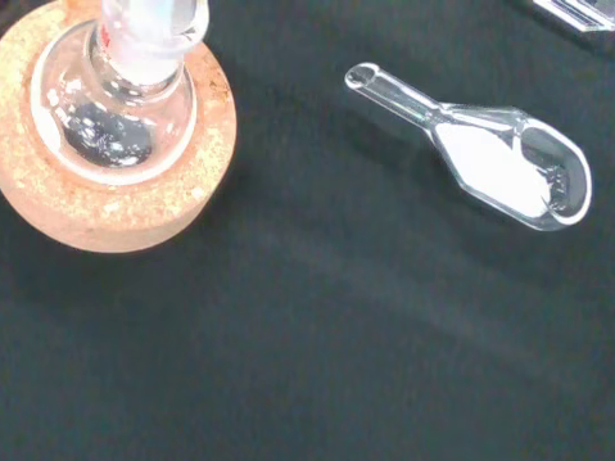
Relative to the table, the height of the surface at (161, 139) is 0.03 meters.
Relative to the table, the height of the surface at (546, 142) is 0.02 meters.
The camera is 0.26 meters above the table.
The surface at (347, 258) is 0.00 meters above the table.
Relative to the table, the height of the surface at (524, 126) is 0.02 meters.
